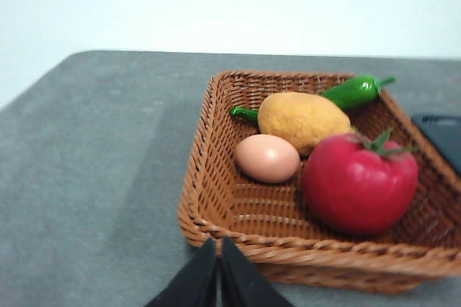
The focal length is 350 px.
To slide the tomato @ (x=360, y=182) toward the egg @ (x=267, y=158), which way do I push it, right or left, from the camera's view? left
Taking x as the pixel column, increasing rightward, which object would argmax over x return: the egg @ (x=267, y=158) or the tomato @ (x=360, y=182)? the tomato
To make the centring error on the lemon worse, should the camera be rotated left or right? left
Going by the picture, should the lemon be shifted left or right to make it more off-centre? right
Scrolling through this picture from its upper end, which of the tomato @ (x=360, y=182) or the lemon do you come across first? the lemon
